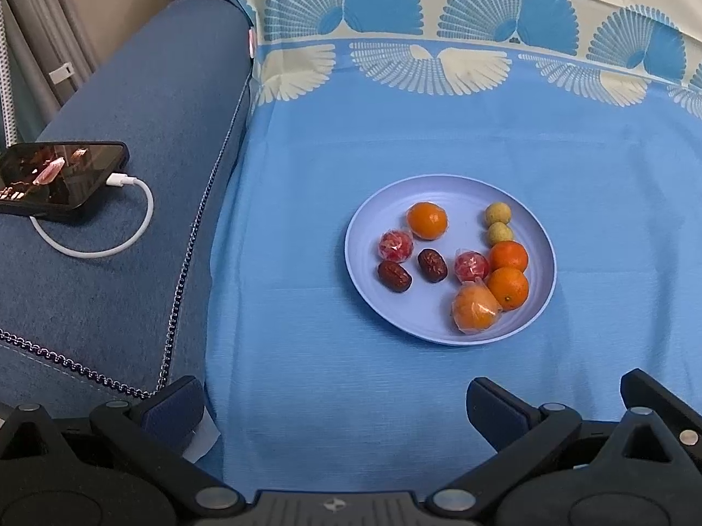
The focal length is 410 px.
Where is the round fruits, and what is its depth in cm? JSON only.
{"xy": [508, 288], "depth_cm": 32.1}
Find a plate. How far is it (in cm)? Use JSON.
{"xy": [388, 317], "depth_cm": 32.5}
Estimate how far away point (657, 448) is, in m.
0.067
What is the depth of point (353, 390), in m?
0.314
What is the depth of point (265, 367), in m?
0.327
